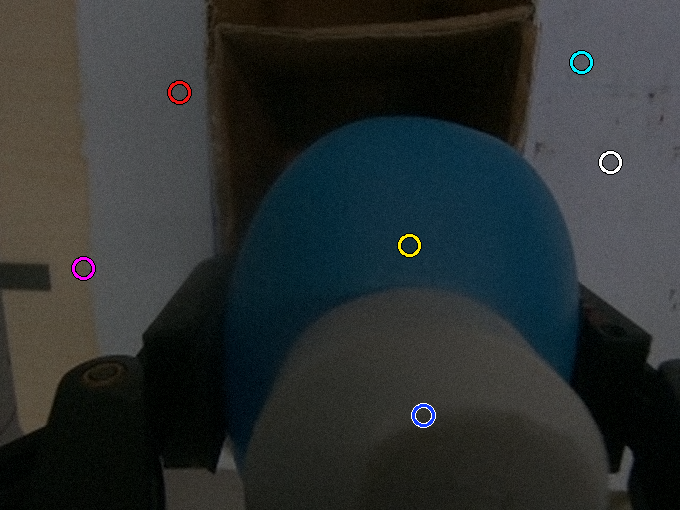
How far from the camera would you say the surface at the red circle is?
0.307 m

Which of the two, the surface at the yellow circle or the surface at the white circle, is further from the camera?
the surface at the white circle

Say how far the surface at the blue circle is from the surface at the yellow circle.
0.031 m

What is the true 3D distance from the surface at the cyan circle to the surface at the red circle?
0.262 m

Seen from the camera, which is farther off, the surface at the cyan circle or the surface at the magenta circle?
the surface at the magenta circle

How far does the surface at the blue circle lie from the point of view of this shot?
0.048 m

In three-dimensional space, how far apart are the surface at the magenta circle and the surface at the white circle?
0.388 m

